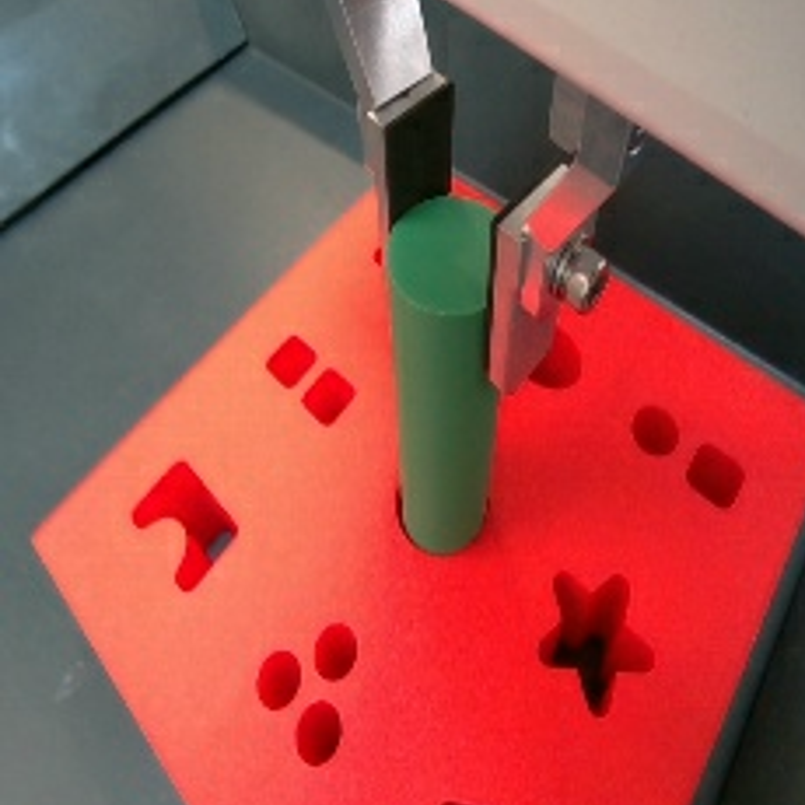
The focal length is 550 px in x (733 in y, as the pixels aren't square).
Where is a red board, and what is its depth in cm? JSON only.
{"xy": [568, 680], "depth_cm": 18.0}
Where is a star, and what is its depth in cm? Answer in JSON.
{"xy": [593, 638], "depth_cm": 22.5}
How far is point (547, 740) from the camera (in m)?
0.17
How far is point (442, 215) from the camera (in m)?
0.14
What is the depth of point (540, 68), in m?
0.29
